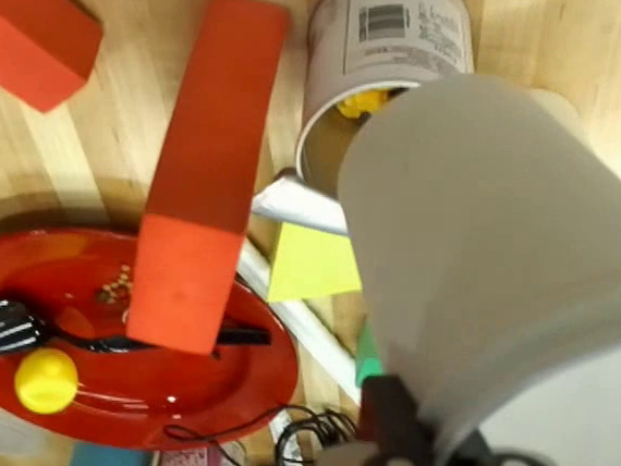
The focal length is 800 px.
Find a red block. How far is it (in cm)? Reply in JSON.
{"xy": [208, 161], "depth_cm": 29.4}
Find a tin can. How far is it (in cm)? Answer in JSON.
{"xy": [392, 25], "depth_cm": 31.8}
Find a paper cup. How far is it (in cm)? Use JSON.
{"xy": [571, 341], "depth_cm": 13.5}
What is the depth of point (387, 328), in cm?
17.3
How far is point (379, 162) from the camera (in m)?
0.20
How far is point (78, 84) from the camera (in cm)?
36.4
